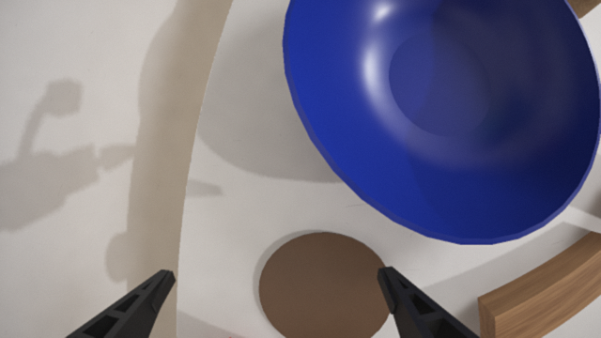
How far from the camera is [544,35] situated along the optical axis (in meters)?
0.107

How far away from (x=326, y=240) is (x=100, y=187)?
1.060 feet

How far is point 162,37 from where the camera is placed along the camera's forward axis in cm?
34.5

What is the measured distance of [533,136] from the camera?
123mm

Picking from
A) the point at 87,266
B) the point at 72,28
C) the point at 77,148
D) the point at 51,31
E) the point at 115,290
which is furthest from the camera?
the point at 115,290

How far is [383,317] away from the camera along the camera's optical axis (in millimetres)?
162

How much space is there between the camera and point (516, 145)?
13.1 cm

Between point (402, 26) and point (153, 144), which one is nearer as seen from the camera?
point (402, 26)

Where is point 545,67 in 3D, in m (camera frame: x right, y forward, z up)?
(0.167, 0.114, 0.070)

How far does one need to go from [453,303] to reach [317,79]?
0.599ft

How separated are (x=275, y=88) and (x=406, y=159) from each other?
104mm

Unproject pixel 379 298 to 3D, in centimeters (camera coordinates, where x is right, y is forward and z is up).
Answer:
(5.6, 16.3, -9.0)

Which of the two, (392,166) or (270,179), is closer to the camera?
(392,166)

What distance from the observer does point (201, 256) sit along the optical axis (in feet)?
0.649

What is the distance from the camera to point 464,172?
0.143m

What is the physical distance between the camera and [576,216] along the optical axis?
0.130m

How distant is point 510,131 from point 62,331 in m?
0.554
